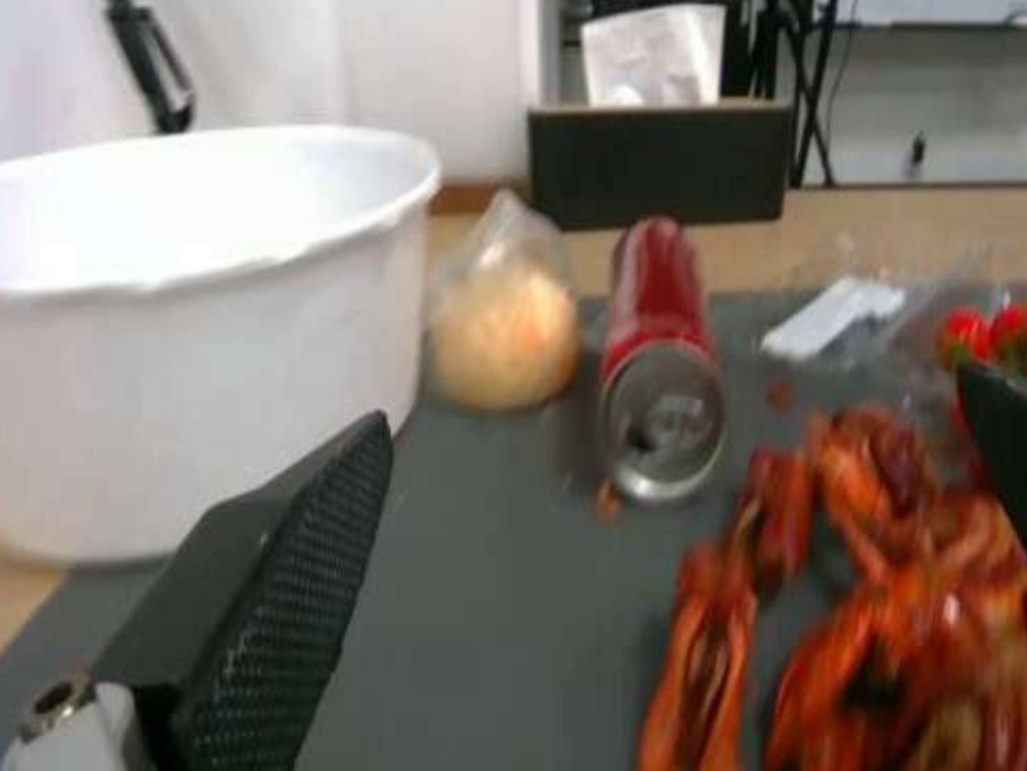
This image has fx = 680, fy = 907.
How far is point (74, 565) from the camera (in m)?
0.26
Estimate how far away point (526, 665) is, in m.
0.22
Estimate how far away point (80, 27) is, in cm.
60.9
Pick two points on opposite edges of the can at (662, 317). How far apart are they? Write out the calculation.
Actual span: about 13.3 cm
Edges: (662, 217), (662, 503)
Span in the image = 503 - 217 = 286 px
